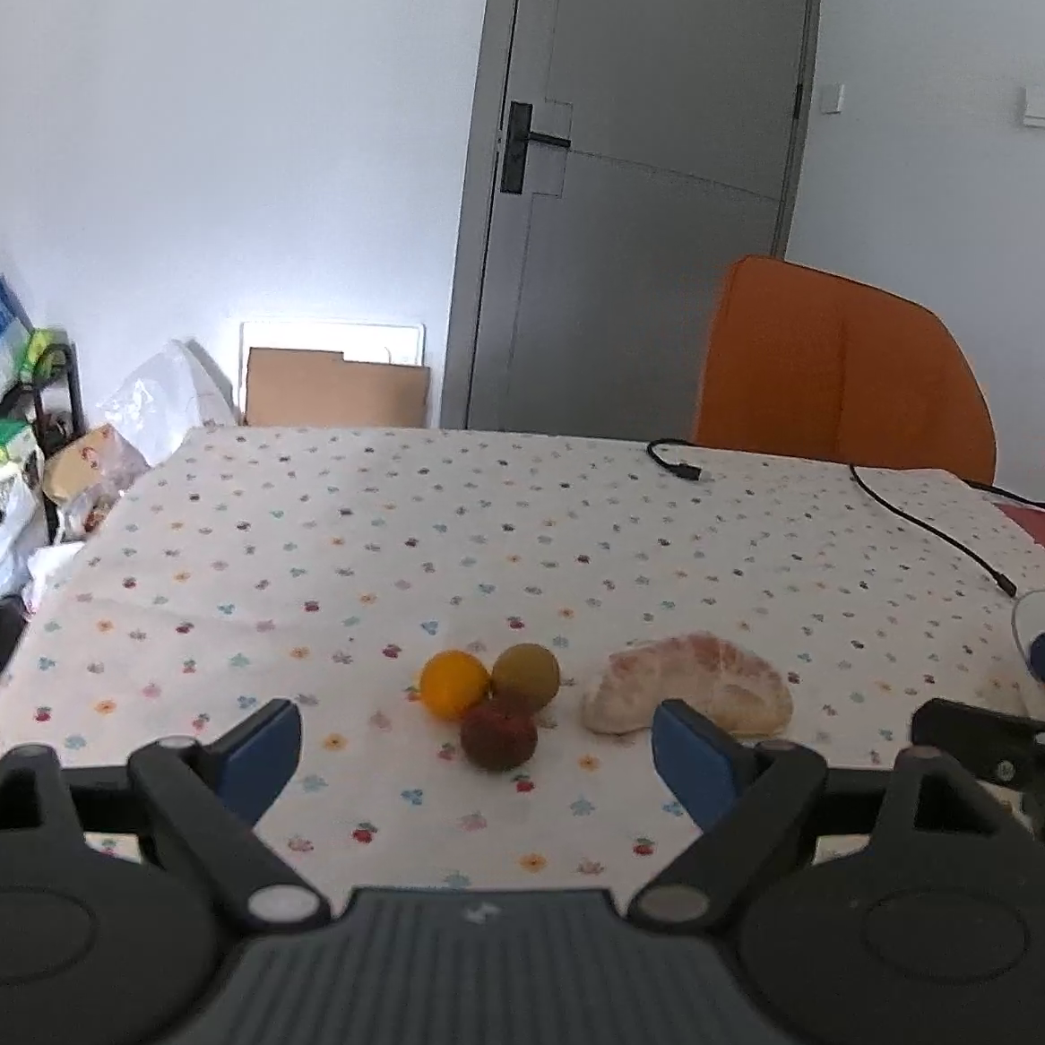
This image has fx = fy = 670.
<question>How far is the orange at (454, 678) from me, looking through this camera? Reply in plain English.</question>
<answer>I'd estimate 23.0 centimetres.</answer>
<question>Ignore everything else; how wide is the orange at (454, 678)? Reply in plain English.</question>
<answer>Maybe 2.5 centimetres.</answer>
